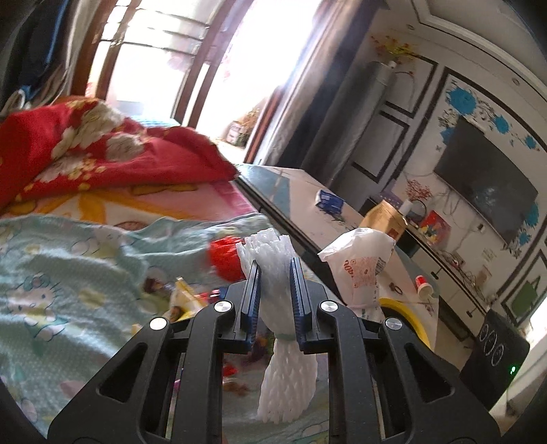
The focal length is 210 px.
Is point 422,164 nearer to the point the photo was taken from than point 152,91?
no
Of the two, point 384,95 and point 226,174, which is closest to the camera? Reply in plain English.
Between point 226,174 and point 384,95, the nearer to the camera turns out to be point 226,174.
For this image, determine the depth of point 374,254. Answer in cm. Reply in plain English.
Along the camera's viewing axis, point 374,254 is 17.8 cm out.
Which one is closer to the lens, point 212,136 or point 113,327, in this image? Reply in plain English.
Comparing point 212,136 with point 113,327, the nearer to the camera is point 113,327.
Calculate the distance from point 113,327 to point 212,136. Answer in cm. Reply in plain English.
The 3D distance between point 113,327 and point 212,136 comes to 294.0 cm.
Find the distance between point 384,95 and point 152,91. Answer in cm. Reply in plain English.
In the real scene, point 384,95 and point 152,91 are separated by 224.3 cm, point to point.
